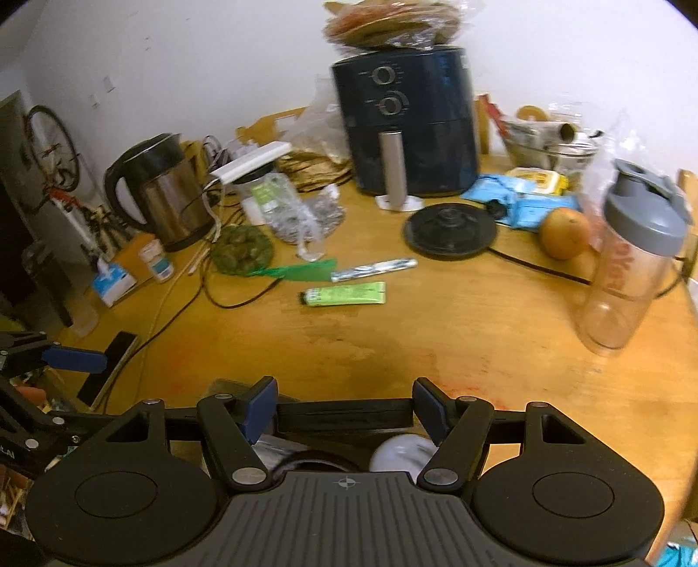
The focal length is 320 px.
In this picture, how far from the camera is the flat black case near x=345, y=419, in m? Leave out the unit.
0.124
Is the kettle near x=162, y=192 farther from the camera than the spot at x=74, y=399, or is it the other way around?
kettle near x=162, y=192
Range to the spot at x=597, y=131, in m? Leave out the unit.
0.477
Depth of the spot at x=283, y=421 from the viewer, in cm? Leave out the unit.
12.5
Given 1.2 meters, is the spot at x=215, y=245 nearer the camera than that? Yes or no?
yes
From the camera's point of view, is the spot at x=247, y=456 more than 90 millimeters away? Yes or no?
no
